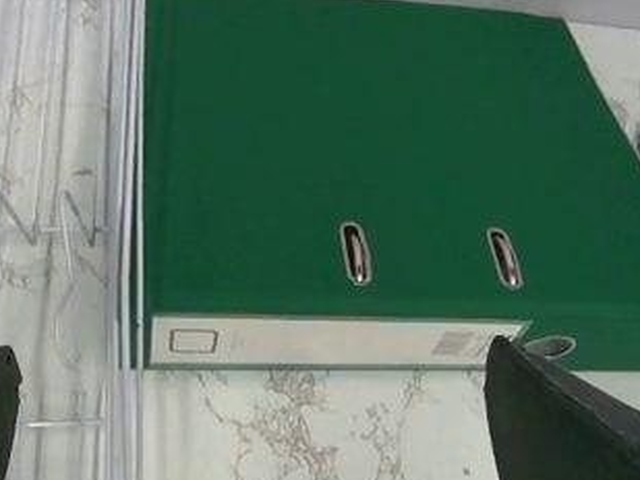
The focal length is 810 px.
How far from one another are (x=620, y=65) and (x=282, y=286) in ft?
1.19

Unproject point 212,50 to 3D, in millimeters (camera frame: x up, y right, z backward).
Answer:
(121, -70, -521)

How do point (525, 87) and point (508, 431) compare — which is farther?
point (525, 87)

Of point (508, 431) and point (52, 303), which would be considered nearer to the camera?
point (508, 431)

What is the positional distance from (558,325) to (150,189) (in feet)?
0.73

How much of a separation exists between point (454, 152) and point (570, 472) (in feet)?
1.27

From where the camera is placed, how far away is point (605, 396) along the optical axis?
11.4 cm

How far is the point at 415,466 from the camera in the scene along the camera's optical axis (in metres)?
0.44

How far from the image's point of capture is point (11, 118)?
496 mm

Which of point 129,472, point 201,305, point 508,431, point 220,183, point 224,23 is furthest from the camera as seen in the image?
point 224,23

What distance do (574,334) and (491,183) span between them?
9.7 centimetres

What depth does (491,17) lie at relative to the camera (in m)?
0.60

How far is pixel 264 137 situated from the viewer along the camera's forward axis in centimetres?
46.8

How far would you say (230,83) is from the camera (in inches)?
19.63

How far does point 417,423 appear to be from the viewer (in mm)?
451

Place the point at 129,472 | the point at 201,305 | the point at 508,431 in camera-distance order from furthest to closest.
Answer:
the point at 129,472
the point at 201,305
the point at 508,431

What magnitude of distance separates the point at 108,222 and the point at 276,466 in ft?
0.57

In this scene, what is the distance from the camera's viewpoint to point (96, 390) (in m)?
0.42

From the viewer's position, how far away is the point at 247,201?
0.43m

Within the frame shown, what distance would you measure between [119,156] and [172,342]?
0.492 ft

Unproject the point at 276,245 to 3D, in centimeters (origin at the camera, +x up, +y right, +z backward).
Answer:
(-0.3, -2.3, -41.3)

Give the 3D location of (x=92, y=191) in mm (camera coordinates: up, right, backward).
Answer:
(29, -138, -482)

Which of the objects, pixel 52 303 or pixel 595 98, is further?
pixel 595 98
